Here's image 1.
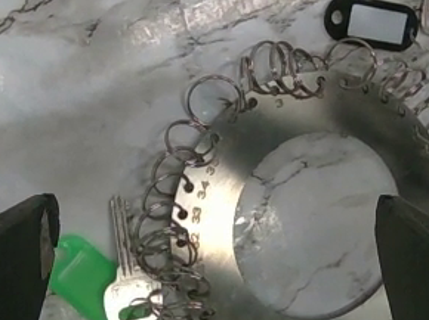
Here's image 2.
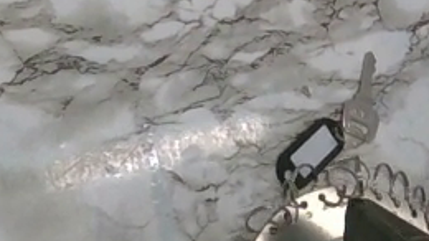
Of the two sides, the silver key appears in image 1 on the left.
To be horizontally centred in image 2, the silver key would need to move left.
